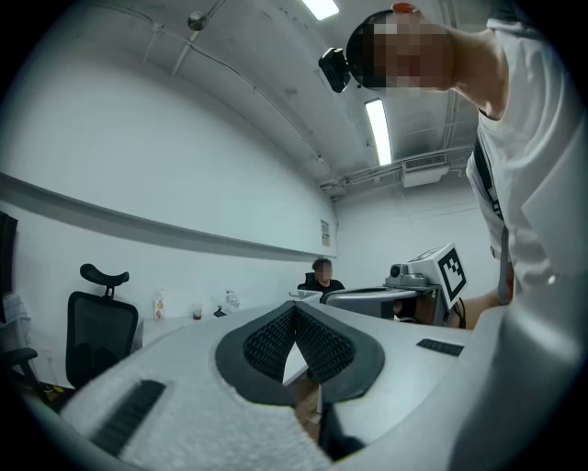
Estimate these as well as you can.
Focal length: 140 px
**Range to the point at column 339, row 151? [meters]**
2.36 meters

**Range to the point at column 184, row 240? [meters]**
1.02 meters

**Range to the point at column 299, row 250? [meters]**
2.09 meters

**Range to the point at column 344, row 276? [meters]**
3.16 meters

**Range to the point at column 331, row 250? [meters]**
3.09 meters

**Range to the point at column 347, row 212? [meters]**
3.46 meters

